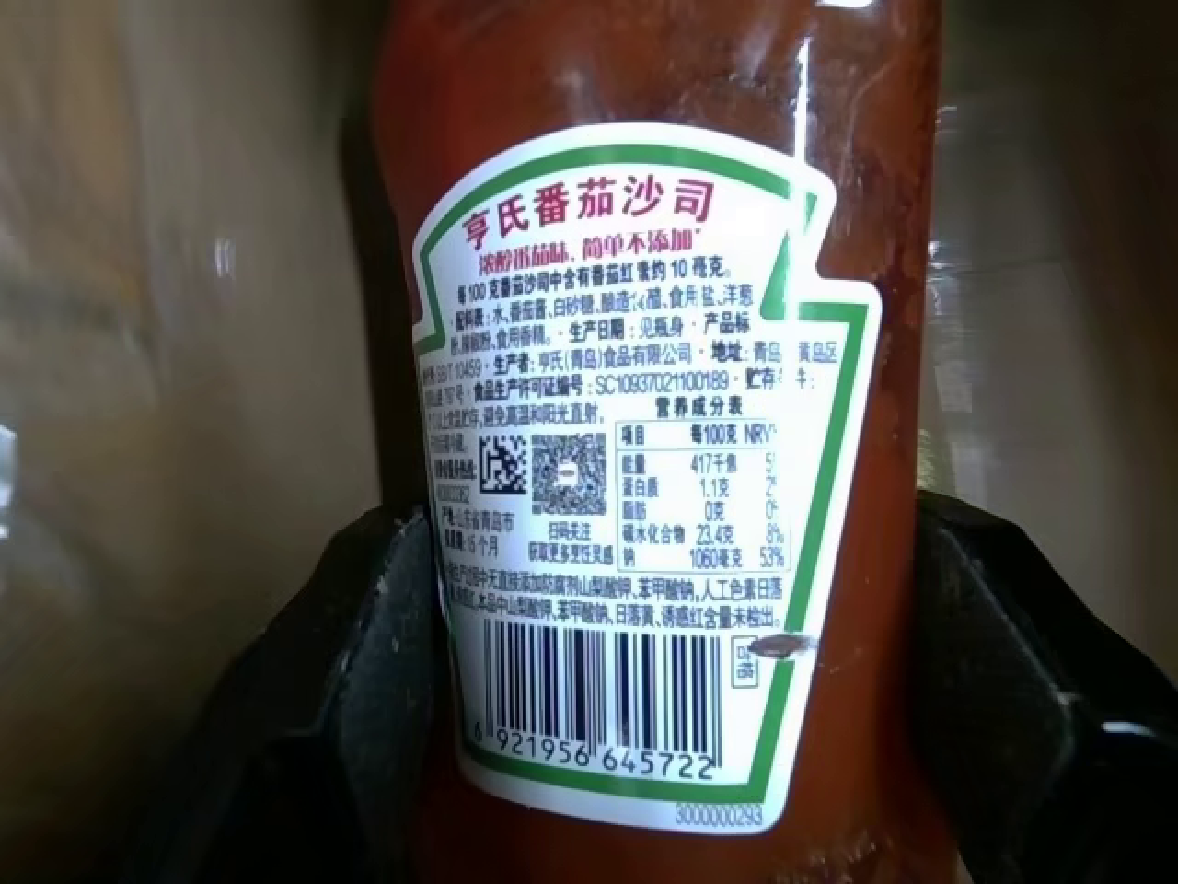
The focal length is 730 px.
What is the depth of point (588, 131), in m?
0.07
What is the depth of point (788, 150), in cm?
6.7
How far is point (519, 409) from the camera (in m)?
0.07
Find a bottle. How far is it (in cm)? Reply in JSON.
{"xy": [659, 201], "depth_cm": 6.7}
